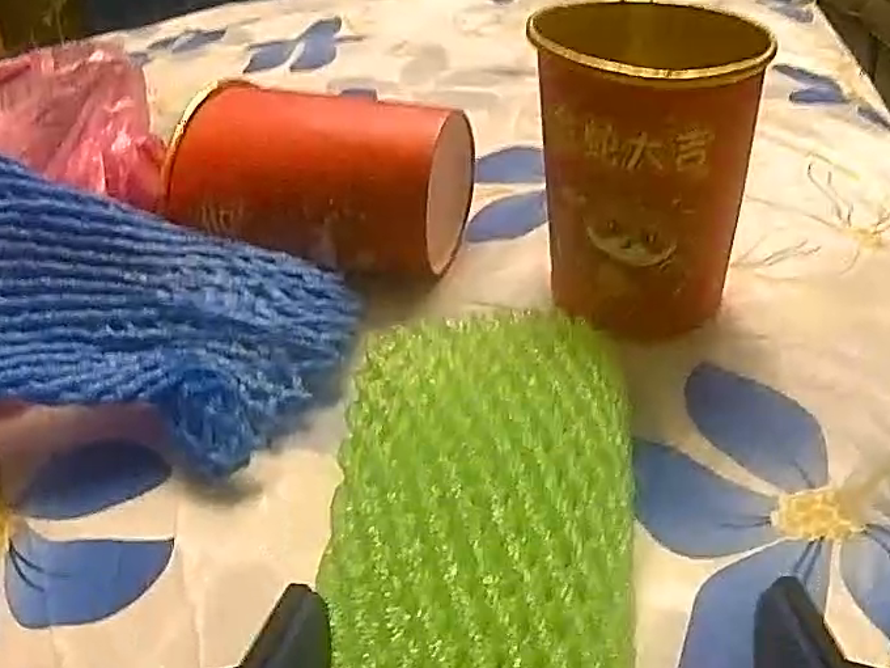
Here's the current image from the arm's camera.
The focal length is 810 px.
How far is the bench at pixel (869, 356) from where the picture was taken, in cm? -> around 21.4 centimeters
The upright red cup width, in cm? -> around 5.1 centimeters
